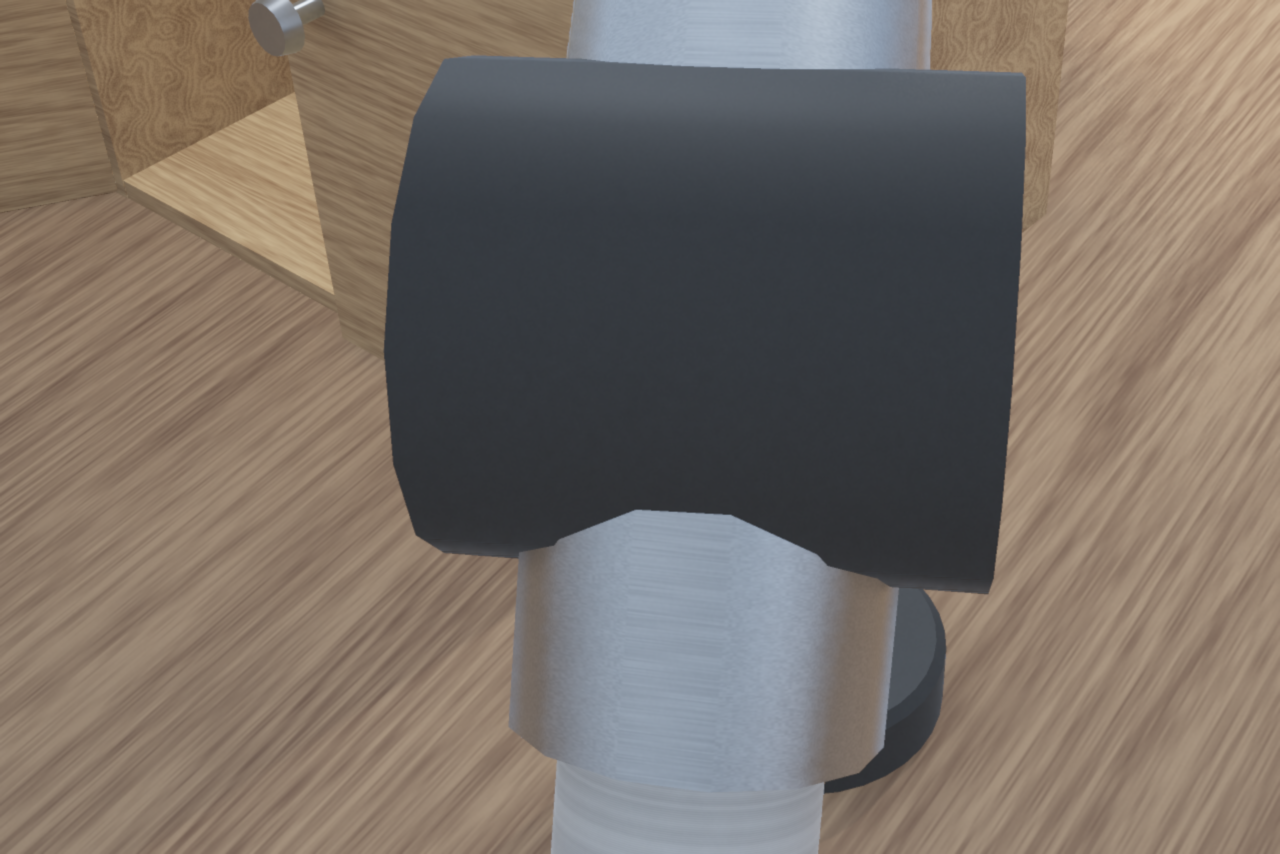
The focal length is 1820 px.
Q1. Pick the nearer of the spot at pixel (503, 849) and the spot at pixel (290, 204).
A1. The spot at pixel (503, 849)

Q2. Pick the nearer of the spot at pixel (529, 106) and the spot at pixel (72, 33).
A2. The spot at pixel (529, 106)

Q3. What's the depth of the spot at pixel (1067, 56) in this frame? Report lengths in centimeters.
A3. 111.4 cm

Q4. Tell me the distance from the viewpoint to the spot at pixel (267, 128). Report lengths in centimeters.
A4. 107.3 cm

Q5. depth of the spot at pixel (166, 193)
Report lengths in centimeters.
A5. 102.2 cm

